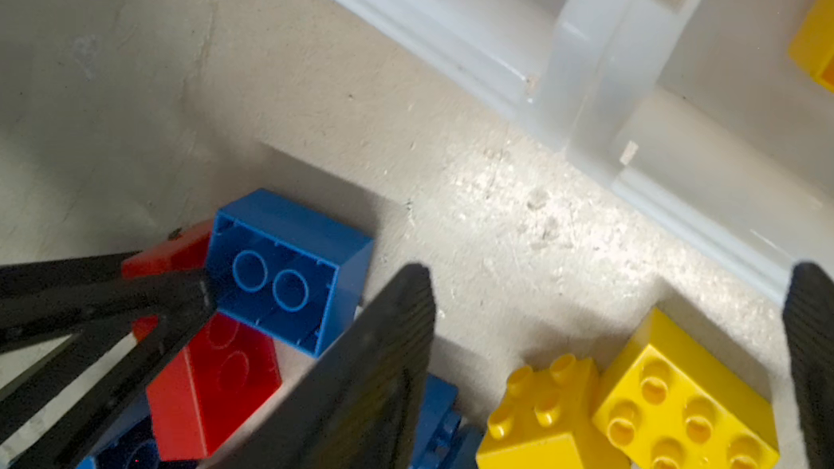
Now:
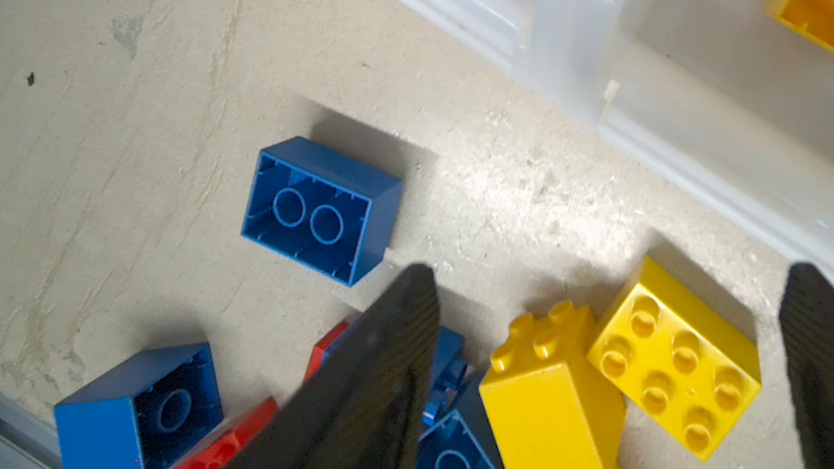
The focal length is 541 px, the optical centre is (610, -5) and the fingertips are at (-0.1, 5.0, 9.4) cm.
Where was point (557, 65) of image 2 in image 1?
[571, 126]
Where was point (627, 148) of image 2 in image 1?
[641, 206]
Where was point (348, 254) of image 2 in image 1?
[314, 322]
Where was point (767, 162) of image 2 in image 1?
[801, 233]
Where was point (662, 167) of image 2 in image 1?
[680, 228]
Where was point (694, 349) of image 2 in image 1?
[708, 416]
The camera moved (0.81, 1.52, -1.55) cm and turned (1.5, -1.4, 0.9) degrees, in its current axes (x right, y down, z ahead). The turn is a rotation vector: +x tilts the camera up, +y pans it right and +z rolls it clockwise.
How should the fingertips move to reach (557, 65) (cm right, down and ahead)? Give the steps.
In image 1: (571, 126)
Lens distortion: small
Corrected for the turn = (571, 126) rotated by (-1.5, 1.4, -0.9) degrees = (586, 141)
Shift in y = 141 - 65 = 76 px
Pixels from centre = 141 - (-5) = 146 px
Depth = (focal length × move down - pixels from centre × move ahead) / shift = (541 × 1.52 - 146 × (-1.55)) / 76 = (822.32 - (-226.3)) / 76 = 1048.62 / 76 = 13.8 cm
Right of the camera = (x - centre x) × depth / focal length = (557 - 610) × 13.8 / 541 = -1.4 cm
Down from the camera = (y - centre y) × depth / focal length = (65 - (-5)) × 13.8 / 541 = 1.8 cm
Offset = (right, down, depth) - fingertips = (-1.4, 1.8, 13.8) - (-0.1, 5.0, 9.4) = (-1.3, -3.2, 4.4) cm
Between the fingers? no
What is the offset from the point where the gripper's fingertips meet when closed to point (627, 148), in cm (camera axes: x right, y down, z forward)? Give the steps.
In image 1: (641, 206)
Lens distortion: small
Corrected for the turn = (641, 206) rotated by (-1.5, 1.4, -0.9) degrees = (658, 222)
Shift in y = 222 - 148 = 74 px
Pixels from centre = 222 - (-5) = 227 px
Depth = (focal length × move down - pixels from centre × move ahead) / shift = (541 × 1.52 - 227 × (-1.55)) / 74 = (822.32 - (-351.85)) / 74 = 1174.17 / 74 = 15.9 cm
Right of the camera ≈ 0.5 cm
Down from the camera ≈ 4.2 cm
Offset = (right, down, depth) - fingertips = (0.5, 4.2, 15.9) - (-0.1, 5.0, 9.4) = (0.6, -0.8, 6.5) cm
Between the fingers? no
